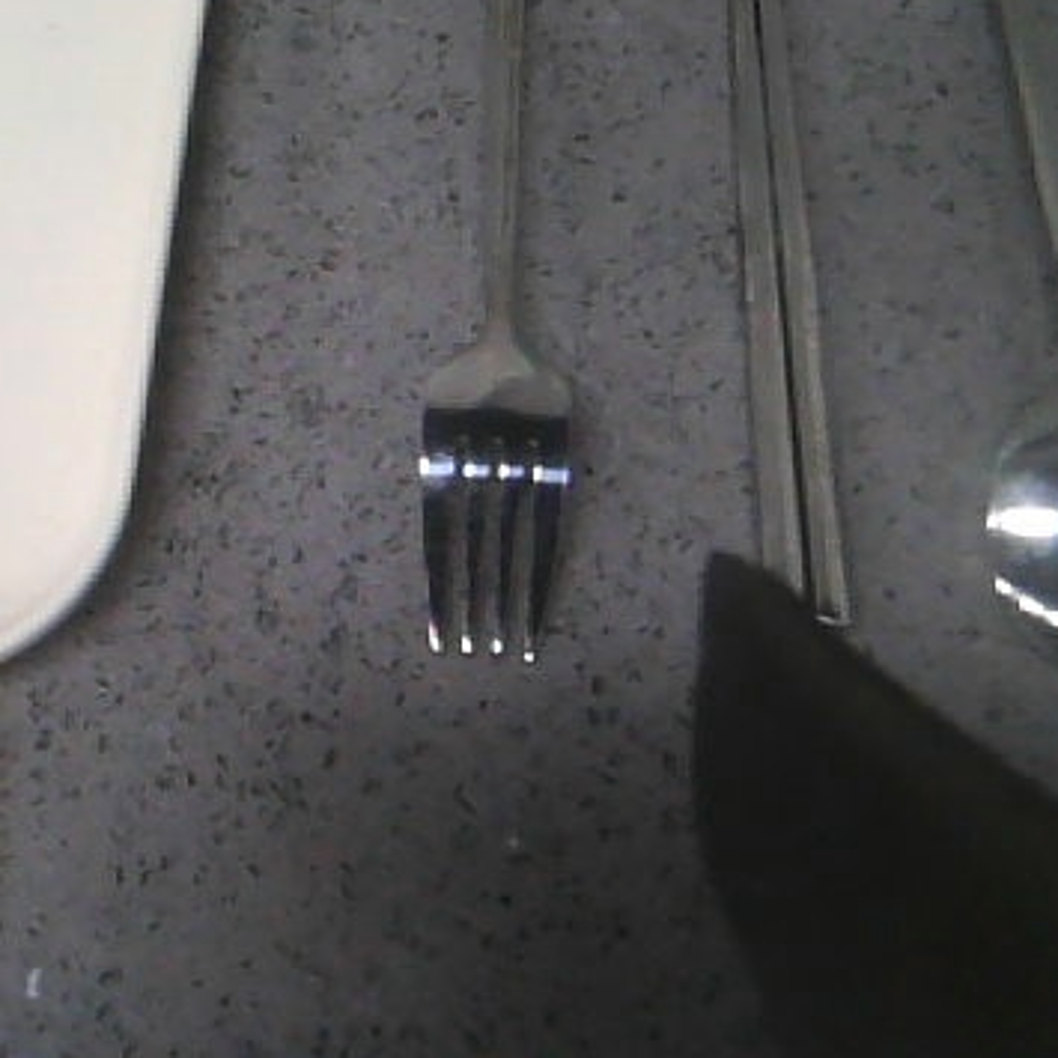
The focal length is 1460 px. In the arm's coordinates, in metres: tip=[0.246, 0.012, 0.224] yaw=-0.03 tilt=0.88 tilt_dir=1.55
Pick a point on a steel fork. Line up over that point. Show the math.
Steel fork: at (496, 469)
Spot straight below the gripper: (369, 919)
Offset right in the picture ≈ 0.023 m
Offset up in the picture ≈ 0.067 m
Picture right, in the arm's axes = (cos(yaw), sin(yaw)) = (cos(-0.03), sin(-0.03)) = (1.000, -0.030)
Picture up, in the arm's axes = (-sin(yaw), cos(yaw)) = (0.030, 1.000)
Move = offset right · picture right + offset up · picture up = 0.023 · (1.000, -0.030) + 0.067 · (0.030, 1.000) = (0.025, 0.066) m
New position = tip + move = (0.246, 0.012) + (0.025, 0.066) = (0.271, 0.078) m
Length of the move = √(0.025² + 0.066²) = 0.071 m
Lined up before the move (within 0.02 m)? 0.071 ≥ 0.02, so no
